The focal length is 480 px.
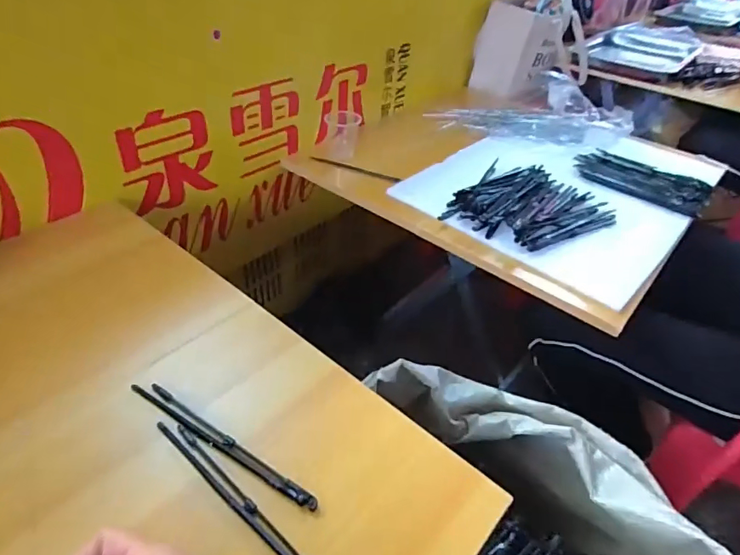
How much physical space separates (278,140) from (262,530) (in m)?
0.642

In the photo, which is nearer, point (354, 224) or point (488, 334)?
point (488, 334)

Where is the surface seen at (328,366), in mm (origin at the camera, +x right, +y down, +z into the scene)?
(-38, 81, 437)

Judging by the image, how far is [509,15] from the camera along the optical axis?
1.051 m

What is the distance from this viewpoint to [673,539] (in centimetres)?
41.3

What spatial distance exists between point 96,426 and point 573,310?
52.1cm

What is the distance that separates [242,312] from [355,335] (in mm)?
709

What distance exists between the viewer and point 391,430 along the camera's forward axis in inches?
15.34

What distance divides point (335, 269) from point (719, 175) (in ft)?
2.565

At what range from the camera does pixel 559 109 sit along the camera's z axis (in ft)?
3.426

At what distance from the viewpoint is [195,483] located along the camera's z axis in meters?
0.351

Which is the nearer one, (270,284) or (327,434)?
(327,434)

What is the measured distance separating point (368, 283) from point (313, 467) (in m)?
0.840

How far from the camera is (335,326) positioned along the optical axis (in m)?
1.182

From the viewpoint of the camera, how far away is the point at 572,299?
60.5 cm

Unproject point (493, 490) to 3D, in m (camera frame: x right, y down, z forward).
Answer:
(0.090, 0.156, 0.358)

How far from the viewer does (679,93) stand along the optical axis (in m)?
1.105

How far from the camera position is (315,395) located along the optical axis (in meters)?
0.416

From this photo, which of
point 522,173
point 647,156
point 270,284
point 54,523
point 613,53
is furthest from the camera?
point 613,53

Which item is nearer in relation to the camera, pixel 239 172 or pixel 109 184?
pixel 109 184

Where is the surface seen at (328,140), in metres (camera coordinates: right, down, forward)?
(-0.076, -0.251, 0.878)

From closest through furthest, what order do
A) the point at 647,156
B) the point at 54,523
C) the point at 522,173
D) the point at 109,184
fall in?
the point at 54,523 → the point at 109,184 → the point at 522,173 → the point at 647,156

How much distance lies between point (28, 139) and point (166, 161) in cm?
17.2
